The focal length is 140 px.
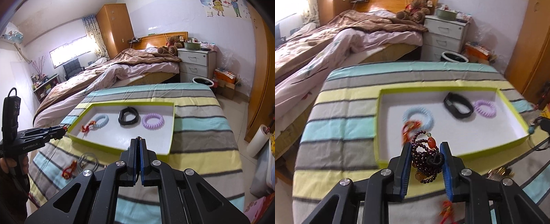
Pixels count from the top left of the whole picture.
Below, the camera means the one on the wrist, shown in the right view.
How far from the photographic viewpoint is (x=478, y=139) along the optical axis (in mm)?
221

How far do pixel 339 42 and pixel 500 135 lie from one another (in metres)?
0.745

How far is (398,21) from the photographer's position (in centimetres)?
113.1

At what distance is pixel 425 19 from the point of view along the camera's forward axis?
1.095m

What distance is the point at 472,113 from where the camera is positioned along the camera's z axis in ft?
0.876

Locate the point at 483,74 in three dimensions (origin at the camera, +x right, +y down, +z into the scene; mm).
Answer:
(233, -124, 400)

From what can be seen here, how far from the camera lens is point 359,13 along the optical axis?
1.497 metres

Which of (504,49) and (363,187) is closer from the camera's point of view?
(363,187)

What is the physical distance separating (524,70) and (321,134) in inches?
49.95

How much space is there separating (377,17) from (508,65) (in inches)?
63.95

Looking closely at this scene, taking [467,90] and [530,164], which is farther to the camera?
[467,90]

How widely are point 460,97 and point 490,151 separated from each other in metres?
0.134

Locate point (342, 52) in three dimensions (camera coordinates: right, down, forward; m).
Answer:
(-0.367, -0.299, 0.594)

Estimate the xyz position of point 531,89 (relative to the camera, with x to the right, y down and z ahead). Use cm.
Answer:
(87.2, -16.7, 72.1)

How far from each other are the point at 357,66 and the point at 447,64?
0.288 m

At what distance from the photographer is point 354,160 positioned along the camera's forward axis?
18.2cm

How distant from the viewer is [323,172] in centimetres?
15.8

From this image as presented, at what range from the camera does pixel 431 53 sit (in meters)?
1.316

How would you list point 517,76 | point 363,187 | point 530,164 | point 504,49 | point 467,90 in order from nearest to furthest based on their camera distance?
1. point 363,187
2. point 530,164
3. point 467,90
4. point 517,76
5. point 504,49

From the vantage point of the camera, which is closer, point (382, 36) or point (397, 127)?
point (397, 127)

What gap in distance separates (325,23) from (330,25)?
1.783 feet

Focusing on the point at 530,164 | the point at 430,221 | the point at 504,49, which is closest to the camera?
the point at 430,221

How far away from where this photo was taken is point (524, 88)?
765 millimetres
